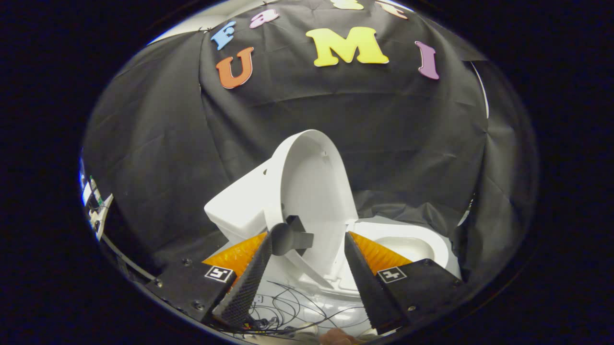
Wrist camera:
How far away from the viewer does the point at (217, 99) sit, in millimeters?
850 millimeters.

Tell me the distance from the viewpoint to the point at (343, 177). I need it in millimeters.
The depth is 514 millimeters.

is the point at (350, 138) closer than 400 millimeters to the camera
no

I want the one farther from the camera, the point at (424, 163) or the point at (398, 182).
I think the point at (398, 182).

Judging from the image, how far is the point at (217, 99) from the point at (424, 163), in millimeters?
Looks like 1539 millimeters.

